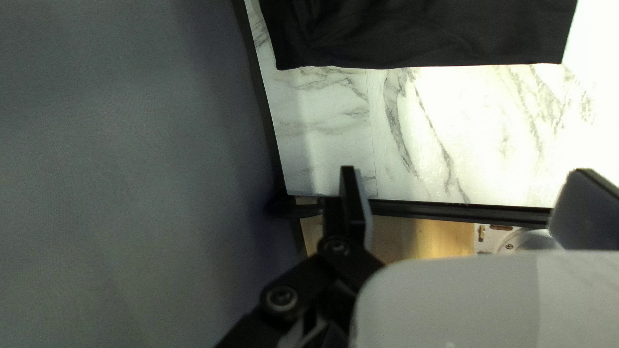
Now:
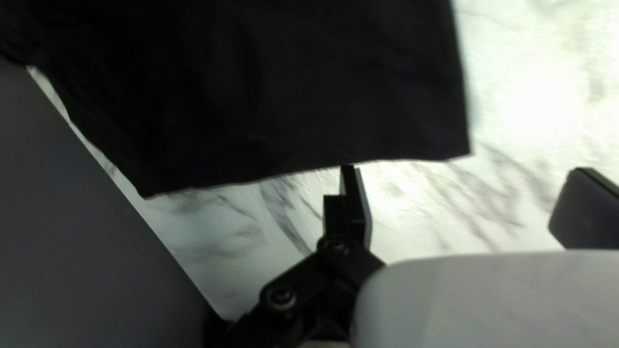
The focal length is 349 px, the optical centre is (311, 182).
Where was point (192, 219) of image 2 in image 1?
[312, 95]
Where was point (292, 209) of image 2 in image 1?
[403, 96]
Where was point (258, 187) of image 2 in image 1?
[385, 73]
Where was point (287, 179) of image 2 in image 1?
[411, 70]
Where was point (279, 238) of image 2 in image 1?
[380, 121]
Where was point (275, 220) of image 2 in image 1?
[385, 105]
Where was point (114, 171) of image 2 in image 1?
[263, 43]
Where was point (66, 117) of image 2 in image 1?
out of view
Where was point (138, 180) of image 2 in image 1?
[286, 52]
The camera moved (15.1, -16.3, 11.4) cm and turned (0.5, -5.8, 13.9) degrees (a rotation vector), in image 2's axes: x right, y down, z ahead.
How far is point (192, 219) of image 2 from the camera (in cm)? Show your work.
Match in image 1: (312, 95)
Lens distortion: small
With the camera's turn undone = (312, 95) rotated by (-0.5, 5.8, -13.9) degrees = (326, 96)
Parallax in x = 326 - 192 = 134 px
Pixels from centre = 326 - 311 = 15 px
Depth = (focal length × move right - pixels from centre × move ahead) / parallax = (349 × 15.1 - 15 × 11.4) / 134 = (5269.9 - 171) / 134 = 5098.9 / 134 = 38.1 cm
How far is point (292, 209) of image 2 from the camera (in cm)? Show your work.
Match in image 1: (403, 96)
Lens distortion: small
With the camera's turn undone = (403, 96) rotated by (-0.5, 5.8, -13.9) degrees = (417, 72)
Parallax in y = 72 - 209 = -137 px
Pixels from centre = 72 - 182 = -110 px
Depth = (focal length × move down - pixels from centre × move ahead) / parallax = (349 × (-16.3) - (-110) × 11.4) / (-137) = (-5688.7 - (-1254)) / (-137) = -4434.7 / (-137) = 32.4 cm
